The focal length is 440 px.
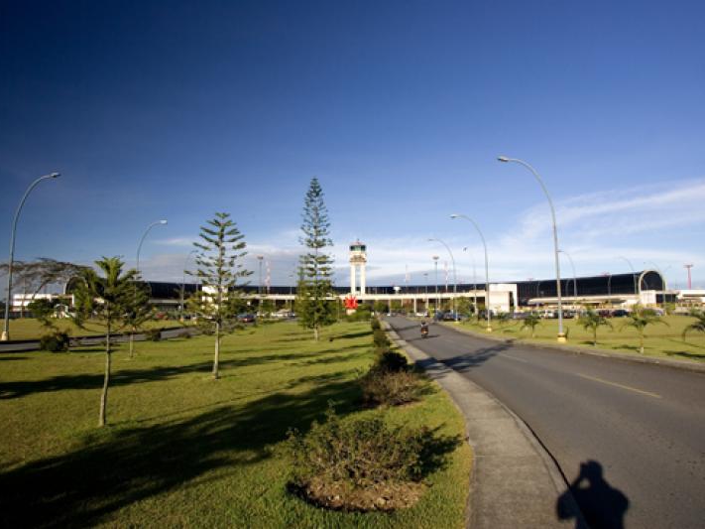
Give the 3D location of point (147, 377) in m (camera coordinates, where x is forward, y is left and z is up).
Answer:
(15.56, 7.35, -4.06)

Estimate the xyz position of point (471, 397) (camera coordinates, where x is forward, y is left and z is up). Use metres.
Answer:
(10.86, -2.91, -3.27)

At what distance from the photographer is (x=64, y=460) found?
6.63m

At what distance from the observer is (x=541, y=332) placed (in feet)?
122

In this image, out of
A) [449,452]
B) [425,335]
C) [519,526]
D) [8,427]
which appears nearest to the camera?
[519,526]

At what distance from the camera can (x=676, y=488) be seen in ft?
17.3

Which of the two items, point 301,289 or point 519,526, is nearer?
point 519,526

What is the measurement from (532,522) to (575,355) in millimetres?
17725

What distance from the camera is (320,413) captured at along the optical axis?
381 inches

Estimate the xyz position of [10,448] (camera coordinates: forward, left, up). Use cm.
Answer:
(724, 574, -308)

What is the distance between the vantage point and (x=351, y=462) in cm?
505

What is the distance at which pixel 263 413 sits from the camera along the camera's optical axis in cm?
970

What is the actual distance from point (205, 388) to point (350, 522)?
9843mm

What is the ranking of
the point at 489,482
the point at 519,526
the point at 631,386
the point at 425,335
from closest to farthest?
1. the point at 519,526
2. the point at 489,482
3. the point at 631,386
4. the point at 425,335

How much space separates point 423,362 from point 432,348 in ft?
24.8

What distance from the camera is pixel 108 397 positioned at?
11707 mm

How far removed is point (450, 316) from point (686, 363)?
61.7 meters

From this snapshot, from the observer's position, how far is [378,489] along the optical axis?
16.6ft

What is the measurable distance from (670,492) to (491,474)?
6.46 feet

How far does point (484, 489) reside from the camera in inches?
202

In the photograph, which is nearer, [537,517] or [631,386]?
[537,517]

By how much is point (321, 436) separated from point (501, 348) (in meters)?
21.3

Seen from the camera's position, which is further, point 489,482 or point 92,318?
point 92,318
